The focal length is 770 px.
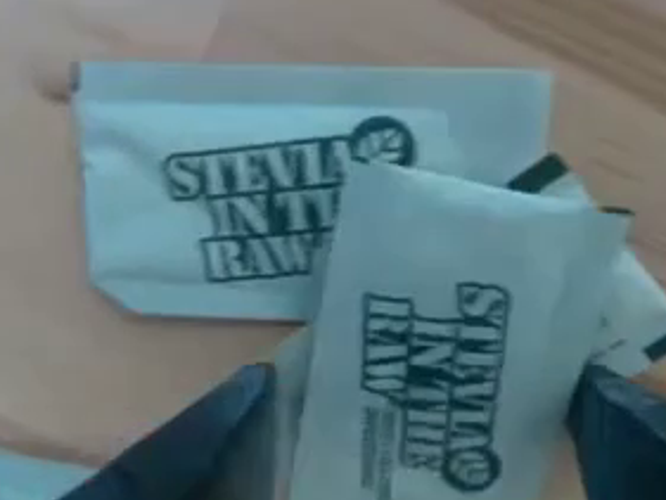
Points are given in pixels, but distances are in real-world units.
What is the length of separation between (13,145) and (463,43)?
0.060m

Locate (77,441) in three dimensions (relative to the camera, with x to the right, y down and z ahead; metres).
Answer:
(-0.039, 0.029, 0.118)

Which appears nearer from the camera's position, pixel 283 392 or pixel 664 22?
pixel 664 22

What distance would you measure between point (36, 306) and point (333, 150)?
0.050m

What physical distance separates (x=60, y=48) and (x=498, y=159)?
5.6 cm

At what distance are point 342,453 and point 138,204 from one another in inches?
1.73

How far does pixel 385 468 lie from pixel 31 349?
5.4cm

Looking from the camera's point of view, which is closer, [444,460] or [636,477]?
[636,477]

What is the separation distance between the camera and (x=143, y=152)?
10.0cm

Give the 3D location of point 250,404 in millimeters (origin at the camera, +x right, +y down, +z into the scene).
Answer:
(-10, 18, 92)

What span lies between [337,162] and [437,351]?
0.028 metres

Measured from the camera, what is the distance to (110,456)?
118 millimetres

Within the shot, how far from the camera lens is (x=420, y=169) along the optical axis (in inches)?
3.69

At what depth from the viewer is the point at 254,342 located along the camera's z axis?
107 mm

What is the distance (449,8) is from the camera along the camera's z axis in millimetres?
89

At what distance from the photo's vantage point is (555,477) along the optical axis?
106mm

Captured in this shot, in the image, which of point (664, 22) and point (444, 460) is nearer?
point (664, 22)

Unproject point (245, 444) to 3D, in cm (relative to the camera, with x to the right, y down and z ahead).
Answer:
(-0.9, 2.1, 8.5)

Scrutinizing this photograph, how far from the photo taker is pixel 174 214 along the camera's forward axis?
0.334 feet

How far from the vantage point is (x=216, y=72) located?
9.5cm

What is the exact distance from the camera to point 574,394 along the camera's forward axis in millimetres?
103
